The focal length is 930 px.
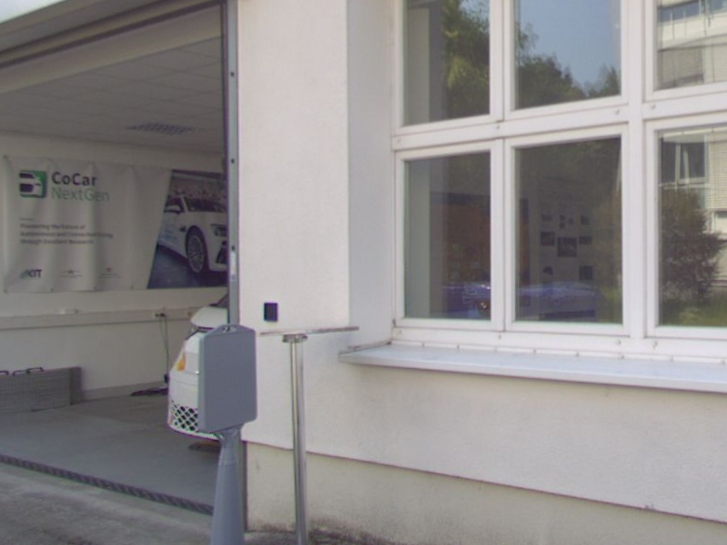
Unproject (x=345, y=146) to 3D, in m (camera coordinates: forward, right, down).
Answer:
(4.94, -0.07, -0.64)

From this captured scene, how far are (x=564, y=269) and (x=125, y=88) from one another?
396 centimetres

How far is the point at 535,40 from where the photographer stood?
20.6 ft

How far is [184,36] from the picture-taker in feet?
22.1

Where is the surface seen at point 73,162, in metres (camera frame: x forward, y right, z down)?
(11.73, -3.30, -1.25)

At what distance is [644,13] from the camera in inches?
156

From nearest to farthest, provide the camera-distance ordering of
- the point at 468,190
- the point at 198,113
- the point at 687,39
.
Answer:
the point at 687,39
the point at 468,190
the point at 198,113

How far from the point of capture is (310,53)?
5.16 m

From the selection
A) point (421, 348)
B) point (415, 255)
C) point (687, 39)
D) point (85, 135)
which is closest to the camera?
point (421, 348)

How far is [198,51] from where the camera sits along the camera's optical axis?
6.85 metres

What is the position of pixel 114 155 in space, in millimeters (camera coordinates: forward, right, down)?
(12047, -2930, -1388)

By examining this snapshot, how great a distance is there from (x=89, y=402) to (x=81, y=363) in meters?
0.46

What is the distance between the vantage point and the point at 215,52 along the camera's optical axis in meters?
6.83

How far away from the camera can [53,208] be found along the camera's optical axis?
37.9 ft

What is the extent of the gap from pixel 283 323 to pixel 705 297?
457cm

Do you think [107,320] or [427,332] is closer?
[427,332]

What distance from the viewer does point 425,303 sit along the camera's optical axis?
5.40 meters

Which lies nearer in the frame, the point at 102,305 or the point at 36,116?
the point at 36,116

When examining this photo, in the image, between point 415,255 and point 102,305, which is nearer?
point 415,255

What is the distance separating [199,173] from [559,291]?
6.53m

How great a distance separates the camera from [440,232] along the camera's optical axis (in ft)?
17.7

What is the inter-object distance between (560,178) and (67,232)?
641 centimetres

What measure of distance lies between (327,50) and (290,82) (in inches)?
12.9
